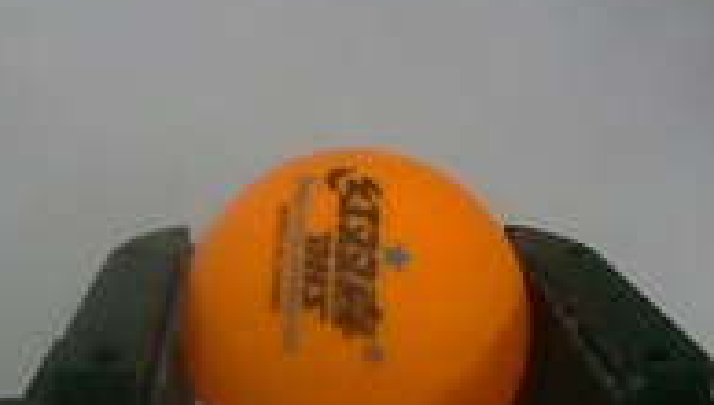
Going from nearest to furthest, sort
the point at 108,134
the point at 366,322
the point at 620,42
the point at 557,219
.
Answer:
1. the point at 366,322
2. the point at 108,134
3. the point at 557,219
4. the point at 620,42

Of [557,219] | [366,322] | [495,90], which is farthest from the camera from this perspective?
[495,90]

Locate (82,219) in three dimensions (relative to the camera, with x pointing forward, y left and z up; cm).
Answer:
(16.9, 6.0, -0.4)

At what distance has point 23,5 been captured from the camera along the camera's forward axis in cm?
19.7

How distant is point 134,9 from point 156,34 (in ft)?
0.033

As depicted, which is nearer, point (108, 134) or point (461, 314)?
point (461, 314)

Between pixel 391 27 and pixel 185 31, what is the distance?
0.062 meters

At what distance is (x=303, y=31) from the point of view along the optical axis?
0.737 ft

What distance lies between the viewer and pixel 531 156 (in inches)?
8.91

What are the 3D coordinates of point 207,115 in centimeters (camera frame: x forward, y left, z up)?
(19.7, 3.7, 2.1)

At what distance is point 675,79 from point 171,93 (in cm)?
16.3

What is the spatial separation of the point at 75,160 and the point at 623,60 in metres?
0.175

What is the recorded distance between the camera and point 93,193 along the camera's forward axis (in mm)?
173

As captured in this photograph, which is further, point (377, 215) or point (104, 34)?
point (104, 34)

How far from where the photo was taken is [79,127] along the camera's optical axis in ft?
0.598

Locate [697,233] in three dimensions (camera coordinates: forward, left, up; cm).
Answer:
(23.1, -9.3, -0.9)

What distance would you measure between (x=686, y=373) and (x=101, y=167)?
14.1cm

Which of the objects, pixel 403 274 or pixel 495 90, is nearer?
pixel 403 274

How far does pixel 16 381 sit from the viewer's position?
145mm

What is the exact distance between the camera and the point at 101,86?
19.1cm

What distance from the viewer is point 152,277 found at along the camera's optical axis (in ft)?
0.277

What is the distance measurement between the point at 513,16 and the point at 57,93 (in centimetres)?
14.4

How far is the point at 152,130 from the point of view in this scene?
189mm
